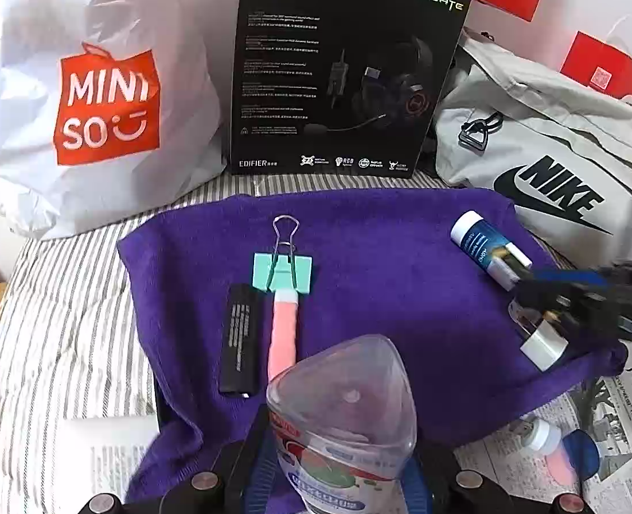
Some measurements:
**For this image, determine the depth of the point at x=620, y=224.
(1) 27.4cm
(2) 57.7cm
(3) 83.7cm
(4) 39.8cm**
1

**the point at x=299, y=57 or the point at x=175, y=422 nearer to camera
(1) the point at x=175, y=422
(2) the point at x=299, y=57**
1

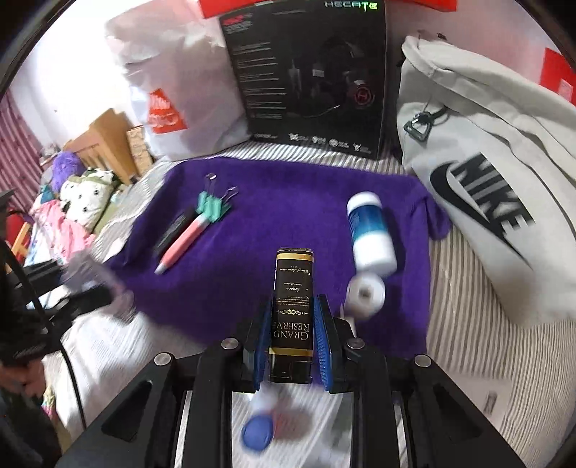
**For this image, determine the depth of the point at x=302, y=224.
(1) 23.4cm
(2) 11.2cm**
1

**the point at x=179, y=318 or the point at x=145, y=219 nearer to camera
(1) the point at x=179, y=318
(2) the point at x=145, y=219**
1

